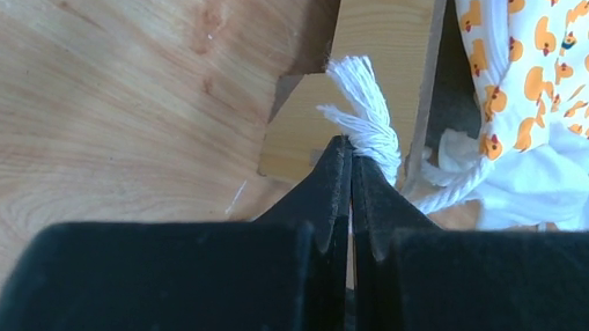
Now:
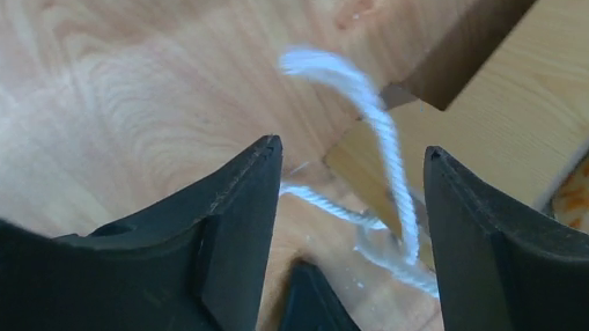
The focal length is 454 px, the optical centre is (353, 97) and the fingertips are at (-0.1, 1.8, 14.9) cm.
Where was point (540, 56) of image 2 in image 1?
out of view
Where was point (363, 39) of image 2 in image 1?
[229, 52]
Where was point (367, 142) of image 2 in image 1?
[287, 136]
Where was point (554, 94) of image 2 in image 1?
[396, 4]
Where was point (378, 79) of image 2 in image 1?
[266, 79]
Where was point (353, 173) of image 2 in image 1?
[289, 168]
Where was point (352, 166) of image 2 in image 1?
[285, 162]
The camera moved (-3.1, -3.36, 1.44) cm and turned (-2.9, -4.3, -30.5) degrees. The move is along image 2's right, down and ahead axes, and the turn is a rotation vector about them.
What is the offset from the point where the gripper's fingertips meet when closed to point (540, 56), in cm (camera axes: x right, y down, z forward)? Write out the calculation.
Match in image 1: out of view, so can't triangulate
Depth ≈ 21.9 cm
Right of the camera = (x - centre x) * depth / focal length = (540 - 353) * 21.9 / 454 = 9.0 cm
Down from the camera = (y - centre y) * depth / focal length = (56 - 97) * 21.9 / 454 = -2.0 cm
From the fingertips = (right, down, depth) - fingertips = (9.0, -2.0, 21.9) - (-0.1, 1.8, 14.9) = (9.1, -3.8, 7.0) cm
Between the fingers? no
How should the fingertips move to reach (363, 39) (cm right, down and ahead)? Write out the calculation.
Match in image 1: (229, 52)
Lens distortion: small
Without the rotation = (229, 52) rotated by (2.9, 4.3, 30.5) degrees = (308, -17)
Disparity in y = -17 - 39 = -56 px
Pixels from centre = -17 - 97 = -114 px
Depth = (focal length * move down - pixels from centre * move ahead) / disparity = (454 * (-3.36) - (-114) * 1.44) / (-56) = (-1525.44 - (-164.16)) / (-56) = -1361.28 / (-56) = 24.3 cm
Right of the camera = (x - centre x) * depth / focal length = (363 - 353) * 24.3 / 454 = 0.5 cm
Down from the camera = (y - centre y) * depth / focal length = (39 - 97) * 24.3 / 454 = -3.1 cm
From the fingertips = (right, down, depth) - fingertips = (0.5, -3.1, 24.3) - (-0.1, 1.8, 14.9) = (0.6, -4.9, 9.4) cm
Between the fingers? no
